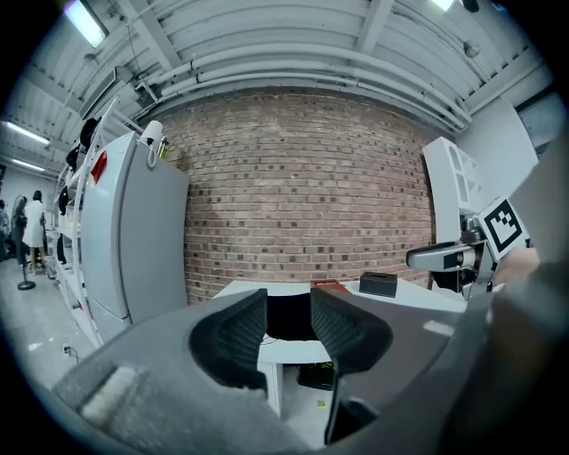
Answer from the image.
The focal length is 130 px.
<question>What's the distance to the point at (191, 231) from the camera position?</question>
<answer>It's roughly 89.0 centimeters from the lens.</answer>
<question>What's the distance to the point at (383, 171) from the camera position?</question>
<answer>It's roughly 92.3 centimeters from the lens.</answer>
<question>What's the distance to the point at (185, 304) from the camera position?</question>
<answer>It's roughly 76.8 centimeters from the lens.</answer>
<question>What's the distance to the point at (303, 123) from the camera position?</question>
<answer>It's roughly 93.9 centimeters from the lens.</answer>
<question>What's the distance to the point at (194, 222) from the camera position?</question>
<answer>It's roughly 89.3 centimeters from the lens.</answer>
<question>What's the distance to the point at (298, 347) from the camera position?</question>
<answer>It's roughly 31.5 centimeters from the lens.</answer>
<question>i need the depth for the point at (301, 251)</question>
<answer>It's 88.9 centimeters away.</answer>
